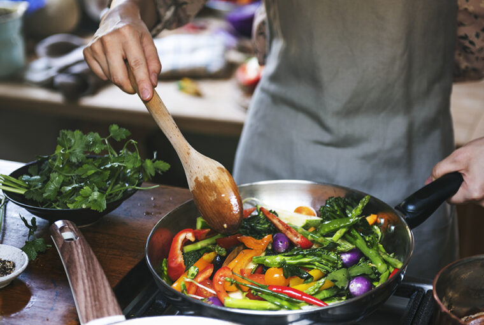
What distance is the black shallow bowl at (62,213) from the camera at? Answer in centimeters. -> Around 89.1 cm.
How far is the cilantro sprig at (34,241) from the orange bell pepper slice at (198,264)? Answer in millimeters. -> Around 191 mm.
